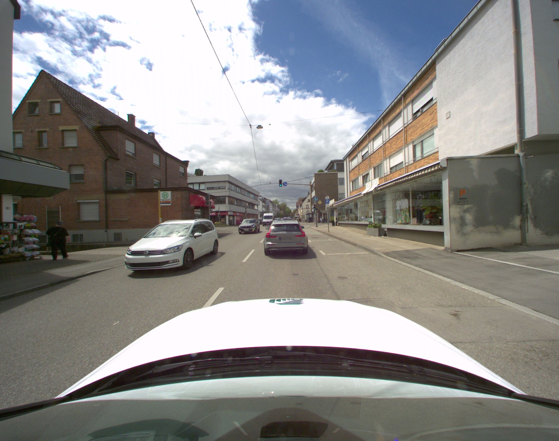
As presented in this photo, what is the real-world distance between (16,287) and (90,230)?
1543 cm

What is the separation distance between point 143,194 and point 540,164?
75.1ft

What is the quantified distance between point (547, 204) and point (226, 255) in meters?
12.3

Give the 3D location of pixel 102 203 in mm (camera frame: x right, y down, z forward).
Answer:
(-14986, -1302, 17338)

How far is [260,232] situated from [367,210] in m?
10.8

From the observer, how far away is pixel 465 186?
765 cm

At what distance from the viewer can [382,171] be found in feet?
64.3

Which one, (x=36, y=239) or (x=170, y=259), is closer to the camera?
(x=170, y=259)

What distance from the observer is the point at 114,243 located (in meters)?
16.5

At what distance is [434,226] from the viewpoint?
8564 mm

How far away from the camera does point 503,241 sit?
7.62m

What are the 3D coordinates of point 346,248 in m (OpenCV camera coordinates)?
(3.10, 1.40, 10.21)

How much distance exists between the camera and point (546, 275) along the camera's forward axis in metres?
4.57

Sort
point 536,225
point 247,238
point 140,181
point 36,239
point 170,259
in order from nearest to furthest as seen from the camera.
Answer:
point 170,259
point 536,225
point 36,239
point 247,238
point 140,181

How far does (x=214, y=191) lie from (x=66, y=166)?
33255 millimetres

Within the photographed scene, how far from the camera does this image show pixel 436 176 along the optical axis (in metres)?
9.33

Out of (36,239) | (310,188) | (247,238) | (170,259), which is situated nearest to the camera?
(170,259)

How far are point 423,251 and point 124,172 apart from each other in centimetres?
2349

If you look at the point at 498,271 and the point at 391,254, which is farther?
the point at 391,254

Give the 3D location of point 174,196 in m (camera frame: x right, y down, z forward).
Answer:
(-8.86, -1.87, 17.06)

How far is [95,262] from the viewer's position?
332 inches

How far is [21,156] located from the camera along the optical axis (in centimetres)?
794

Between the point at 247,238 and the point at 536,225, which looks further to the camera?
the point at 247,238
